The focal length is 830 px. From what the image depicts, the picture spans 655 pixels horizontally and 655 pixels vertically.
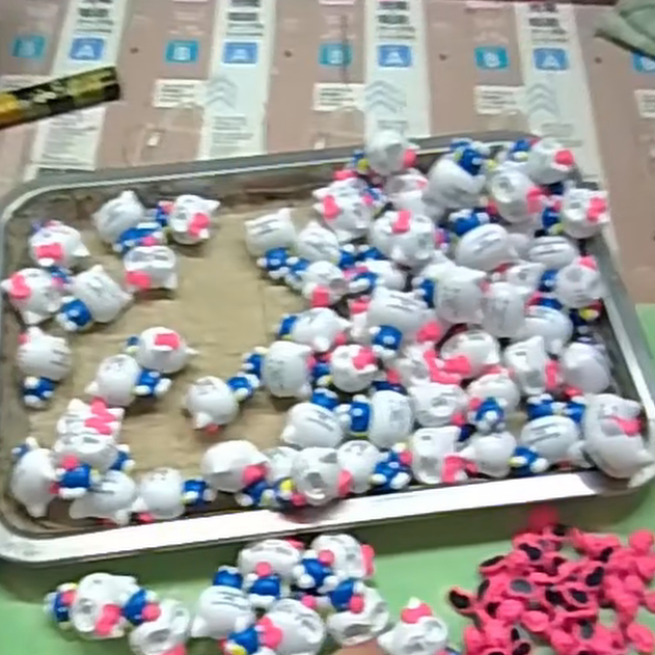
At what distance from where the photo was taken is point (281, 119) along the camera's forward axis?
0.501 meters

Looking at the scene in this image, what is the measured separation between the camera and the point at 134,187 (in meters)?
0.451

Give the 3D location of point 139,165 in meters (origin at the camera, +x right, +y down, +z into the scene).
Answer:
(-0.107, -0.091, 0.476)

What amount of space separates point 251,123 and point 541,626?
0.322 metres

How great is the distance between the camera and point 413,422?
372mm

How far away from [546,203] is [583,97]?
128mm

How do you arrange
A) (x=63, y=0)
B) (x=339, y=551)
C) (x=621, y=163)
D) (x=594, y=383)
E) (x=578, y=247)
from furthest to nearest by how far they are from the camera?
(x=63, y=0) > (x=621, y=163) > (x=578, y=247) > (x=594, y=383) > (x=339, y=551)

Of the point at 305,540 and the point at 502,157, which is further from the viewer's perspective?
the point at 502,157

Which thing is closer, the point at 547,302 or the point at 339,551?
the point at 339,551

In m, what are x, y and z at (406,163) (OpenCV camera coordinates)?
(0.040, -0.083, 0.437)

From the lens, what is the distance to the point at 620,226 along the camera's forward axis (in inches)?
18.11

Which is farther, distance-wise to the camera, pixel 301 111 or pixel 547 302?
pixel 301 111

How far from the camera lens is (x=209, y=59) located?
1.737 feet

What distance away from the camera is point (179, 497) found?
1.127 feet

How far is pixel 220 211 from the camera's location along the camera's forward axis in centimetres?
45.4

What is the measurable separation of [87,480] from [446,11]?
0.387 metres

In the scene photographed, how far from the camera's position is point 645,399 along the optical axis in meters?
0.379

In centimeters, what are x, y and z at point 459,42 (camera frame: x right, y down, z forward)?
(8.2, -17.8, 54.0)

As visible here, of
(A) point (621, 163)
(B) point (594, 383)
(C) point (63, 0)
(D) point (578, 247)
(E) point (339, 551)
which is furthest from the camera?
(C) point (63, 0)

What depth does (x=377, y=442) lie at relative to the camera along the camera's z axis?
36.8 cm

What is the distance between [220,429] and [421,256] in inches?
4.98

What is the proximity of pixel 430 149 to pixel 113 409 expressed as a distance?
21.0 cm

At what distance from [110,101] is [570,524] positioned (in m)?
0.354
